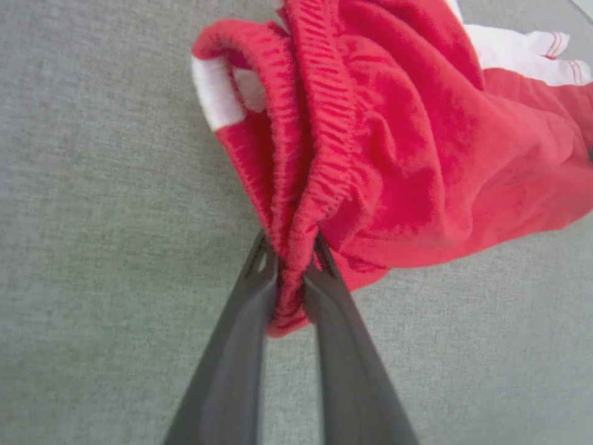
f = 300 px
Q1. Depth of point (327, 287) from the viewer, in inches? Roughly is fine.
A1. 3 inches

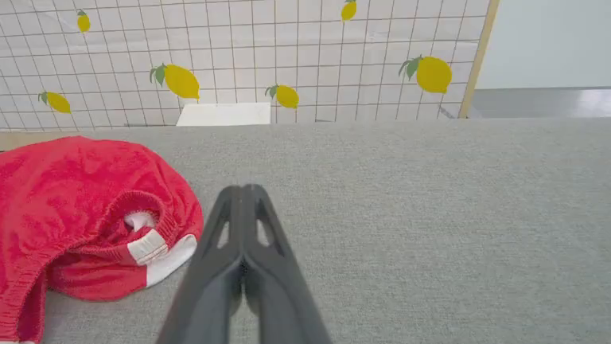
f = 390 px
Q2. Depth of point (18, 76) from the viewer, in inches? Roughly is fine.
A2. 33 inches

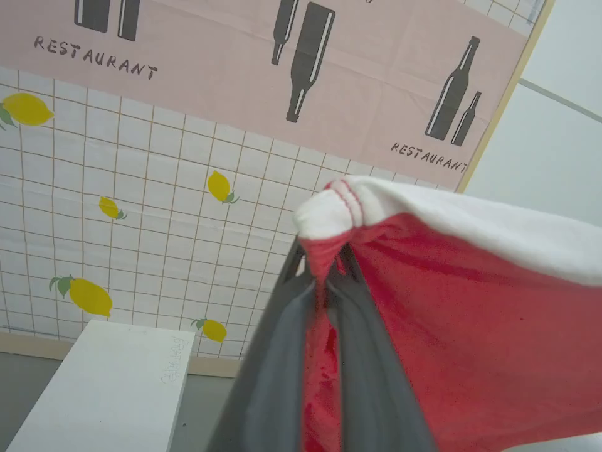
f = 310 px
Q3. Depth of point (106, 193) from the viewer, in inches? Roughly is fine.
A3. 21 inches

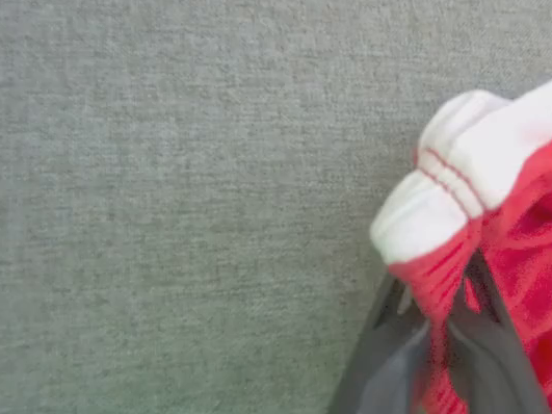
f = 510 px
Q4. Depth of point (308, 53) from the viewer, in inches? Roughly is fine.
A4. 5 inches

